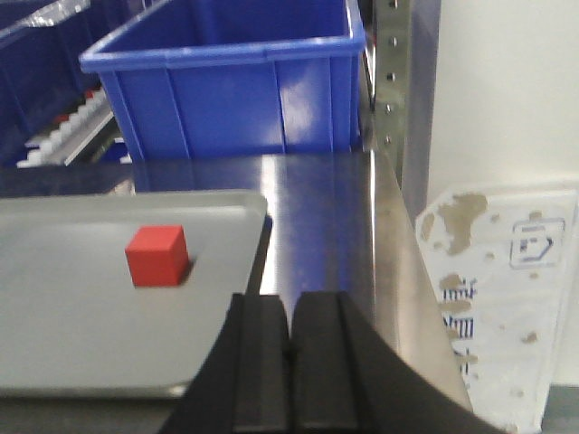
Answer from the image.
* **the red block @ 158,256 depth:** 13 inches
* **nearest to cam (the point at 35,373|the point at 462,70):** The point at 35,373
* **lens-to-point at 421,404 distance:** 3 inches
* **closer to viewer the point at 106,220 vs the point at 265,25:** The point at 106,220
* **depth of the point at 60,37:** 31 inches
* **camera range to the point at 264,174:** 21 inches
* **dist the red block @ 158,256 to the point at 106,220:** 6 inches
